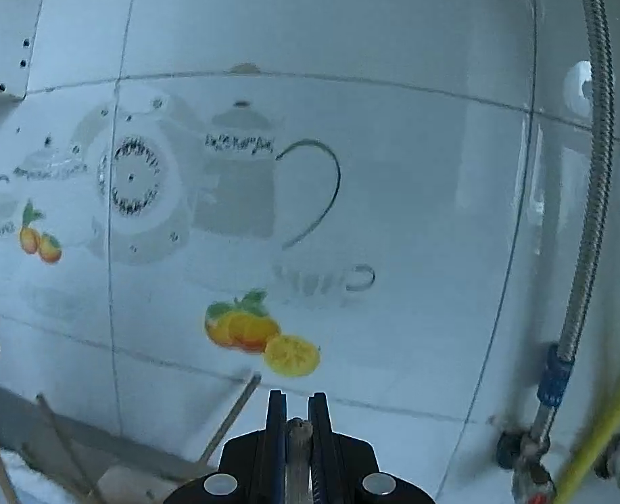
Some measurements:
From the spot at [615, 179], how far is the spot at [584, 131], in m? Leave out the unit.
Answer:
0.04
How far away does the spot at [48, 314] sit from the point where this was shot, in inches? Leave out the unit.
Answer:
15
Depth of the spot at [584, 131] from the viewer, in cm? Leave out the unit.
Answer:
26
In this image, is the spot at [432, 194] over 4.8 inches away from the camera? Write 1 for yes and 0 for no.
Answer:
1
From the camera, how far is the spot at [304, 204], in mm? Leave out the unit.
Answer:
304
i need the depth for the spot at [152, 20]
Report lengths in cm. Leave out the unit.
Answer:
30
